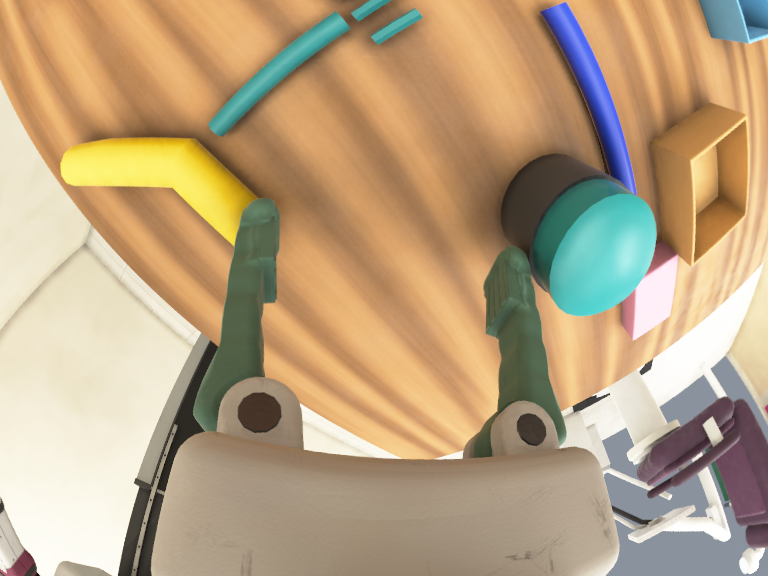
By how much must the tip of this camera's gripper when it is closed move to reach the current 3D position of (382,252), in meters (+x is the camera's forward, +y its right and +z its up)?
(0.036, -0.004, 0.001)

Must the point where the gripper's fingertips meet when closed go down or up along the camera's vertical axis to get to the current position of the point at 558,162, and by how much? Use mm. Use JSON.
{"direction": "up", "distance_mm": 43}

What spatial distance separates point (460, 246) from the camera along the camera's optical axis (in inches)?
6.63

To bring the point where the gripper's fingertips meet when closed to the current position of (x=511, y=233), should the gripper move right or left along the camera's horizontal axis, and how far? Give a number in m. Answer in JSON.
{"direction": "right", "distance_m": 0.065}

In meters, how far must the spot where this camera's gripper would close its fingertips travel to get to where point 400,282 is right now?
0.052

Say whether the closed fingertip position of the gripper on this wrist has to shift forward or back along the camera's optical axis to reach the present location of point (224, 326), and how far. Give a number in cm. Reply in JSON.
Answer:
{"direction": "back", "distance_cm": 6.5}

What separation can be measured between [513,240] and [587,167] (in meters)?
0.056

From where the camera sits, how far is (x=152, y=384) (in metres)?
1.061

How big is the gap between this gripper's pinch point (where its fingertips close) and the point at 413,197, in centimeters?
3.5

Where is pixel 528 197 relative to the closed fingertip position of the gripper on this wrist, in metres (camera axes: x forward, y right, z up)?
(-0.009, 0.066, 0.024)

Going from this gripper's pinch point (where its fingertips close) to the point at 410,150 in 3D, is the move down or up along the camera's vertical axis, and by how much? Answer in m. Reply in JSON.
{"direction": "up", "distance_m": 0.048}

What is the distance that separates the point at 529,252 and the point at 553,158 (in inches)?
2.18

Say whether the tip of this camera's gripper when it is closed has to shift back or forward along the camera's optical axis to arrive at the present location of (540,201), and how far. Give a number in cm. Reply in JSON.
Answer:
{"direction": "back", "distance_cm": 1.8}

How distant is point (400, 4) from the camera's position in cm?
9.0

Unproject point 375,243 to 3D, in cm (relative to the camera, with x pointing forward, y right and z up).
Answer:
(16.7, -0.5, 2.5)

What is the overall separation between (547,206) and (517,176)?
37 millimetres

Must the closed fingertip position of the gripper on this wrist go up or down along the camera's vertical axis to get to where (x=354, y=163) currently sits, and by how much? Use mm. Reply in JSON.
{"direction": "up", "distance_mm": 43}

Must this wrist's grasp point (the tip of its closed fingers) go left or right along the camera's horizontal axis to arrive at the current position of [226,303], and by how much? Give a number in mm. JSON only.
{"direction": "left", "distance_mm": 47}

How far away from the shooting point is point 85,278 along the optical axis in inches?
36.03

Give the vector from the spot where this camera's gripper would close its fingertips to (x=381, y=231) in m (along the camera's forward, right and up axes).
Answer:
(0.028, -0.004, 0.012)
